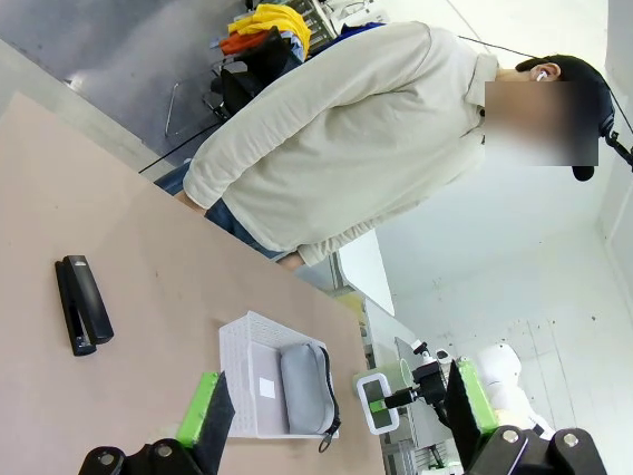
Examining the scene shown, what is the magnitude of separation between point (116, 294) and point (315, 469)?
571mm

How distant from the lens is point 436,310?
3817mm

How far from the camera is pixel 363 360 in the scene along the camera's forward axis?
1248mm

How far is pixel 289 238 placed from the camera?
935 mm

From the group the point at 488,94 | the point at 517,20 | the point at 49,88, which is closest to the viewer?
the point at 488,94

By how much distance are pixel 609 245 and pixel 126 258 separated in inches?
148.90

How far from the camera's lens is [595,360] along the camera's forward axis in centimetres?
274.1

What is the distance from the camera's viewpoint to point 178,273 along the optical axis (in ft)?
2.122

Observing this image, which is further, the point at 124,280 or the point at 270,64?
the point at 270,64

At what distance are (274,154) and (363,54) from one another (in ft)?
0.869

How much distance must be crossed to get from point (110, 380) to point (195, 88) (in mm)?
2167

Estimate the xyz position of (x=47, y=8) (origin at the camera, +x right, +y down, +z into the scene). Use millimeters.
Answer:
(-1195, -1058, 1303)

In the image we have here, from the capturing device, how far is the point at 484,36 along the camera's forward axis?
2.836 metres

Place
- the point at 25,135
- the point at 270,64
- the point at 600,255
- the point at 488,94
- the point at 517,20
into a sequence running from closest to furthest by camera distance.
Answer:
the point at 25,135
the point at 488,94
the point at 270,64
the point at 517,20
the point at 600,255

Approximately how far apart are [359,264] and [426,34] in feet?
3.481

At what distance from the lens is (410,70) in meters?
0.672

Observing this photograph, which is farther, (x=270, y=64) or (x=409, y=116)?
(x=270, y=64)

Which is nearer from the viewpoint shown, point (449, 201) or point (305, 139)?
point (305, 139)

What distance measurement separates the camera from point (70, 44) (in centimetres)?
141.0

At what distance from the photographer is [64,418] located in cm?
36.3

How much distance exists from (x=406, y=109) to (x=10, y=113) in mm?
657

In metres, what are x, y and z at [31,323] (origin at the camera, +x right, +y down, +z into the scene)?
(-0.329, 0.093, 0.375)

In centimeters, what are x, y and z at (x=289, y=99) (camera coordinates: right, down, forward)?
(-4.8, -24.6, 69.0)
